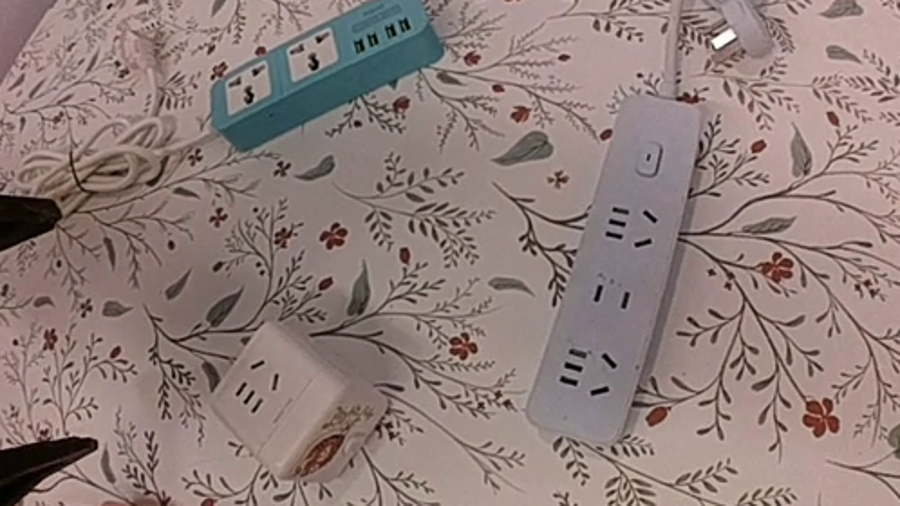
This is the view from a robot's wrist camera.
If you swept your eyes up from the bottom edge of the picture, which of the adapter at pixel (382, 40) or the white plug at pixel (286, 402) would you come to first?
the white plug
The white plug would vanish from the frame earliest under a pan in which direction, right or left?
right
